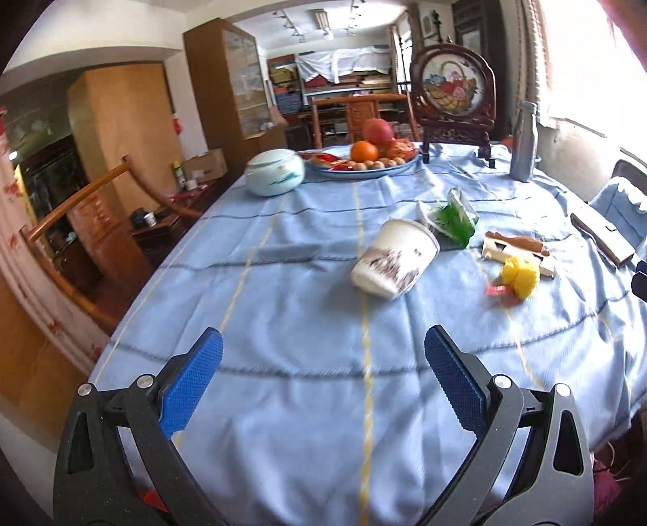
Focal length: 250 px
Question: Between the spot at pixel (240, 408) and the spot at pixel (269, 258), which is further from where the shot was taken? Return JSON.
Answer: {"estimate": "spot at pixel (269, 258)"}

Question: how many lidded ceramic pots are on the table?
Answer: there's just one.

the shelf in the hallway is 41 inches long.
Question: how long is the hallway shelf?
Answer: 41 inches

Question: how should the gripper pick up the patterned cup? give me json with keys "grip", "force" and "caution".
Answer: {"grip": "close the jaws around the sides of the cup", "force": "light", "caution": "it's lying on its side and could roll or get crushed, so go slowly"}

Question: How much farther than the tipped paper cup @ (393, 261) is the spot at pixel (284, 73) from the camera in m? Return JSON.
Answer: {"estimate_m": 3.469}

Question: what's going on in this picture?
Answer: a two-jawed gripper with blue pads is reaching over a dining table with a blue cloth, where there's a plate of fruit, a patterned cup on its side, a lidded pot, a metal bottle and some other small things.

